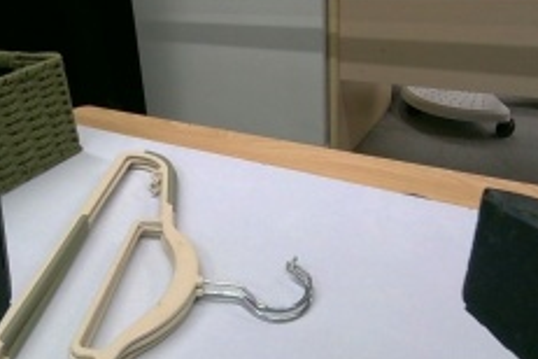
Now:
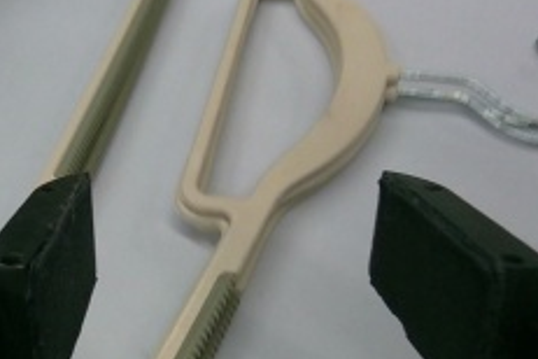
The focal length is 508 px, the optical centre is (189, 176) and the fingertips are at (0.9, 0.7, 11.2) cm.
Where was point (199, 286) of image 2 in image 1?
out of view
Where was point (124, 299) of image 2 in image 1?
out of view
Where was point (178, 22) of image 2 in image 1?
[89, 250]
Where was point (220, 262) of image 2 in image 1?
out of view
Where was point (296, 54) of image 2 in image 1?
[156, 270]
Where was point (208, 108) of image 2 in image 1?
[95, 300]
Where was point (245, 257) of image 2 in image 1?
out of view
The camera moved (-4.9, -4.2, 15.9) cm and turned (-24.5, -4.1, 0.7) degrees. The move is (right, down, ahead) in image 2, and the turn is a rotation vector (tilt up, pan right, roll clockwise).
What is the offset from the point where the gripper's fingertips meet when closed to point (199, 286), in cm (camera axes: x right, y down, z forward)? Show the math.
Match in image 1: out of view, so can't triangulate
Depth by eye ≈ 16.9 cm
Right of the camera = (x − centre x) × depth / focal length = (199 − 189) × 16.9 / 508 = 0.3 cm
Down from the camera = (y − centre y) × depth / focal length = (286 − 176) × 16.9 / 508 = 3.7 cm
From the fingertips = (right, down, depth) − fingertips = (0.3, 3.7, 16.9) − (0.9, 0.7, 11.2) = (-0.6, 3.0, 5.7) cm
Would closing now pinch that exact spot? no
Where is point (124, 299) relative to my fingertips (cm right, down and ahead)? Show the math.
Match in image 1: out of view, so can't triangulate
Depth by eye ≈ 18.2 cm
Right of the camera = (x − centre x) × depth / focal length = (124 − 189) × 18.2 / 508 = -2.3 cm
Down from the camera = (y − centre y) × depth / focal length = (299 − 176) × 18.2 / 508 = 4.4 cm
From the fingertips = (right, down, depth) − fingertips = (-2.3, 4.4, 18.2) − (0.9, 0.7, 11.2) = (-3.2, 3.7, 7.0) cm
Would closing now pinch that exact spot? no
